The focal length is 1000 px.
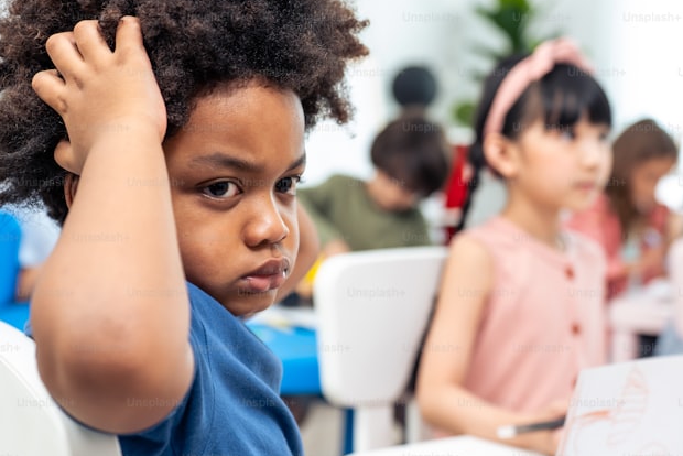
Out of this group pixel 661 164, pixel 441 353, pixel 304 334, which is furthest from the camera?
pixel 661 164

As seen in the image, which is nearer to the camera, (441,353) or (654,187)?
(441,353)

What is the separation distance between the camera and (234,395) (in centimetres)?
67

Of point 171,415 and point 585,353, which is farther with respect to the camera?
point 585,353

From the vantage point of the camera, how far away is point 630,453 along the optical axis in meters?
0.86

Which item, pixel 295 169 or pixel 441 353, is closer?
pixel 295 169

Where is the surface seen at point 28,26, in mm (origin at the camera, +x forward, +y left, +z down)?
(708, 224, -144)

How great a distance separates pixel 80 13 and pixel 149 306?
0.91 ft

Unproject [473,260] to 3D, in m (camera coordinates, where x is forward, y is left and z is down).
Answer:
(1.48, -0.19, 0.05)

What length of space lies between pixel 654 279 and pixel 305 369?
1.55 meters

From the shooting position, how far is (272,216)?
681mm

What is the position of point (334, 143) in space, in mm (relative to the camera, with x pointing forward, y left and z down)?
(4737, 34, -400)

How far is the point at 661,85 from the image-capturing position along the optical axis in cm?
537

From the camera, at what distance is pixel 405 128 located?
2898 mm

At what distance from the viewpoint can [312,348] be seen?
6.54 feet

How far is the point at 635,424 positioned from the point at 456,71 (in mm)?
4976

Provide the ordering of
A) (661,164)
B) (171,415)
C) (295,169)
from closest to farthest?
(171,415) → (295,169) → (661,164)

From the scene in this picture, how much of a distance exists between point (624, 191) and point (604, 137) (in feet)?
5.20

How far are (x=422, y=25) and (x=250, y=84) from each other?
4.88m

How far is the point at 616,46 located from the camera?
5690mm

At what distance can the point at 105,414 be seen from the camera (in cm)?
53

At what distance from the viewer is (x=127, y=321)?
511mm

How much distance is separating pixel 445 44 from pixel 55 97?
5.15 metres
